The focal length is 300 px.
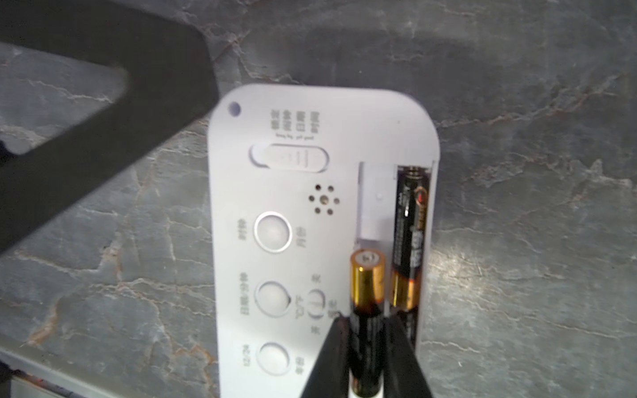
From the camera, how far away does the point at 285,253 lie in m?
0.105

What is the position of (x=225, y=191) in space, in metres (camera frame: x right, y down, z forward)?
(-0.030, -0.003, 0.105)

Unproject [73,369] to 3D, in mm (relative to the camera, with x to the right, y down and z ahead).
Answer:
(-154, 100, 231)

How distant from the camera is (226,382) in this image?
128 millimetres

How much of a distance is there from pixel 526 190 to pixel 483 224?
0.075ft

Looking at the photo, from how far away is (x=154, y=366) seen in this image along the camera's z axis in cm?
20.9

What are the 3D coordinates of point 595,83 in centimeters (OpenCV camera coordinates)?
(11.0, -4.3, 10.0)

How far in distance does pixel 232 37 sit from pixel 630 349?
22.7cm

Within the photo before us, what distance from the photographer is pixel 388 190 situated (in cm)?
9.1

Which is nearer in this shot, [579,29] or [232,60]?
[579,29]

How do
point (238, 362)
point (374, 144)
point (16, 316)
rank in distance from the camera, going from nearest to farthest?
point (374, 144) → point (238, 362) → point (16, 316)

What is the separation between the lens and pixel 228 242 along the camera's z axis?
0.110 m

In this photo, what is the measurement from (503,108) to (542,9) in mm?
38

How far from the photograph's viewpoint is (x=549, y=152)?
112 mm

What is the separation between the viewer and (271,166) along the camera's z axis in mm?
98

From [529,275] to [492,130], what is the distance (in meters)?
0.065

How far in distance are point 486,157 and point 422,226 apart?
5.5cm

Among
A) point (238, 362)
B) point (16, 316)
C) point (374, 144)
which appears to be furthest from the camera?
point (16, 316)

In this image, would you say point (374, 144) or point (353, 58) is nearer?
point (374, 144)

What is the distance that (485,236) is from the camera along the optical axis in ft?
0.424

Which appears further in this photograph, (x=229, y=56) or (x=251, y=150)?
(x=229, y=56)

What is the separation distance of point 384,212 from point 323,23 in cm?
8.5

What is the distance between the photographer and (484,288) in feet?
0.445
